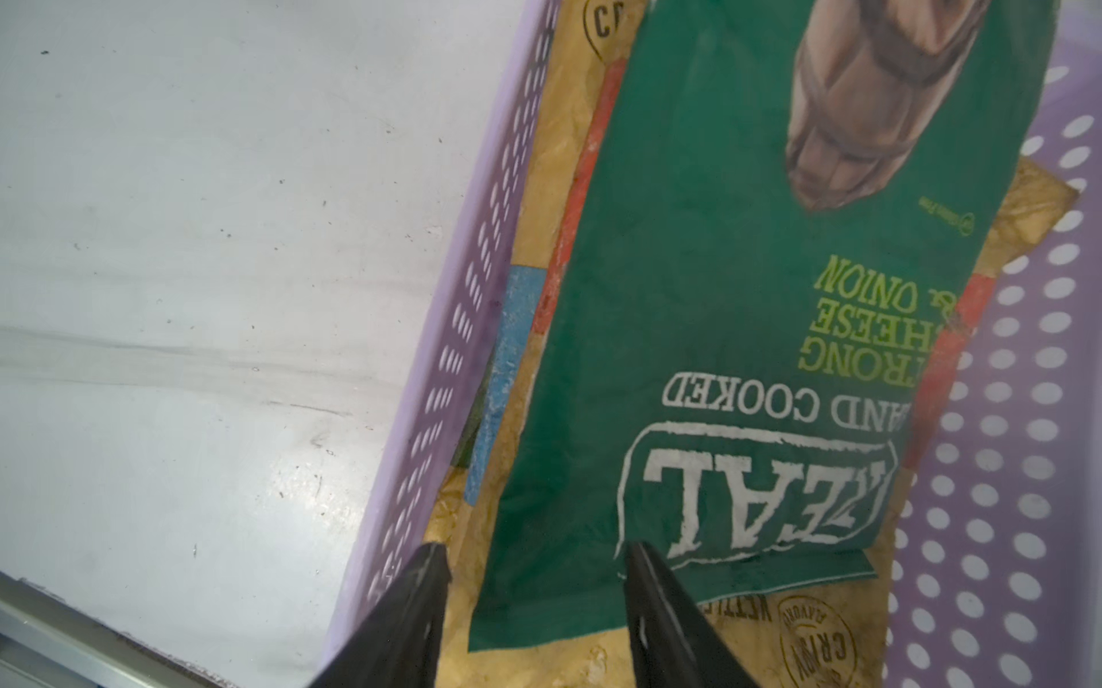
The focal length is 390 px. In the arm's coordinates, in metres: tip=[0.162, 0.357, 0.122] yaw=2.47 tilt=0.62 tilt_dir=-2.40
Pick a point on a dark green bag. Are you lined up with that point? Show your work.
Dark green bag: pixel (809, 153)
Spot straight below the gripper: (517, 479)
Error right in the picture ~ 0.078 m
Error up in the picture ~ 0.104 m
Picture right, in the arm's axes = (cos(yaw), sin(yaw)) = (cos(2.47), sin(2.47)) = (-0.783, 0.622)
Picture up, in the arm's axes = (-sin(yaw), cos(yaw)) = (-0.622, -0.783)
Move = error right * picture right + error up * picture up = 0.078 * (-0.783, 0.622) + 0.104 * (-0.622, -0.783) = (-0.126, -0.033) m
Target = tip + move = (0.162, 0.357) + (-0.126, -0.033) = (0.036, 0.324) m
Distance to move = sqrt((-0.126)**2 + (-0.033)**2) = 0.130 m
Lined up (within 0.02 m)? 0.130 >= 0.02, so no
